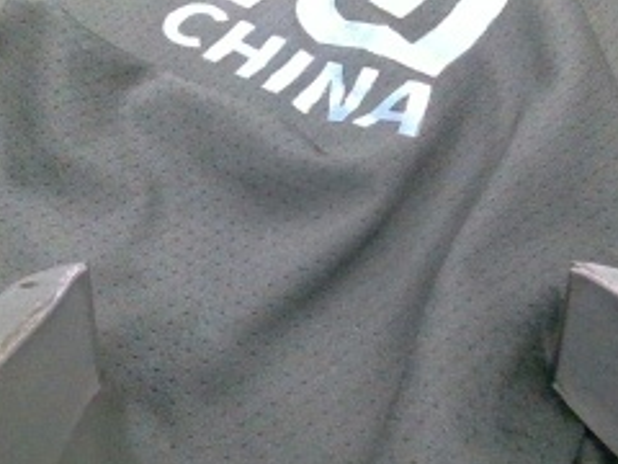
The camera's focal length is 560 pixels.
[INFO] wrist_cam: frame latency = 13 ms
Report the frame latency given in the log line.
13 ms
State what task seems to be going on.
Probably grasping or handling a garment
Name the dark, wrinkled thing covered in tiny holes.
Mesh fabric, perhaps a sports shirt
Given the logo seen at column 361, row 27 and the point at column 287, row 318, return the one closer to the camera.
the point at column 287, row 318
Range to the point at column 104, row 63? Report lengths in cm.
approx. 17 cm
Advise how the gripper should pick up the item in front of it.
Pinch a raised fold gently between the jaws and lift slowly so the material doesn't snag or slip.
